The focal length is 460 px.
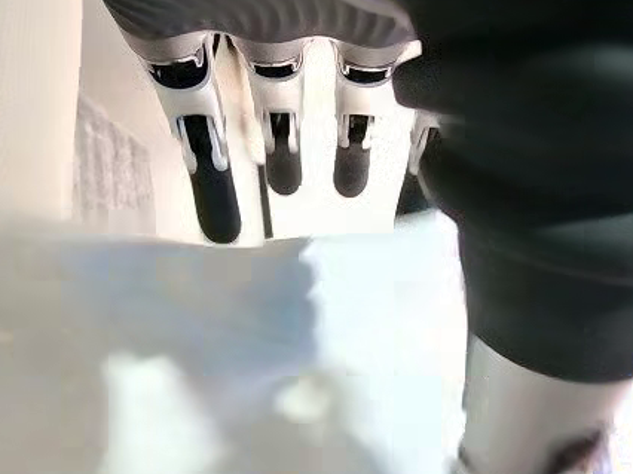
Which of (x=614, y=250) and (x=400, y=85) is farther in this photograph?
(x=400, y=85)

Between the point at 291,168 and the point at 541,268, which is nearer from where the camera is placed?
the point at 541,268

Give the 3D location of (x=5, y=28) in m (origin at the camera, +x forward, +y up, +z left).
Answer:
(0.266, 0.115, 0.173)

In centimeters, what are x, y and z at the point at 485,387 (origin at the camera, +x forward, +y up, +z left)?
(7.3, -2.5, -2.7)

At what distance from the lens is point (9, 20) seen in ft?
0.888

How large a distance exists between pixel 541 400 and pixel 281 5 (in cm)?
7.8

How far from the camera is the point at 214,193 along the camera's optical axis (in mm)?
169

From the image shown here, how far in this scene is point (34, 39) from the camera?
29.2cm

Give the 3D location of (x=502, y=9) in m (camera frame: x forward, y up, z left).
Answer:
(0.051, 0.023, -0.019)

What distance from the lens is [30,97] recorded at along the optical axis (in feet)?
0.935

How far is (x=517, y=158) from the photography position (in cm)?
5.6

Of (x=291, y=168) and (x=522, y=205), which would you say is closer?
(x=522, y=205)

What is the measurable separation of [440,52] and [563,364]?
0.044 m

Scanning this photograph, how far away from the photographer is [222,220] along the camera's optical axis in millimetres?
171

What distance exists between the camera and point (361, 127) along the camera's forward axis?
0.490ft

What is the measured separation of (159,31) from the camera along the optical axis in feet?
0.318

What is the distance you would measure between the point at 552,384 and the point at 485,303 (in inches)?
0.60

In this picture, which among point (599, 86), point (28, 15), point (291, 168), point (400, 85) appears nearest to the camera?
point (599, 86)

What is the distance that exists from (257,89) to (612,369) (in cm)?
13.0

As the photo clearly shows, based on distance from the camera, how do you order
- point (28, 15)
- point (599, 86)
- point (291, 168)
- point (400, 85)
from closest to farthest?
point (599, 86)
point (400, 85)
point (291, 168)
point (28, 15)

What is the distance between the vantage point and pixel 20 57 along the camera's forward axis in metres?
0.277

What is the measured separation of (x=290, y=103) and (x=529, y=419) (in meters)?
0.126

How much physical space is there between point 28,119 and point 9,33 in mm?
46
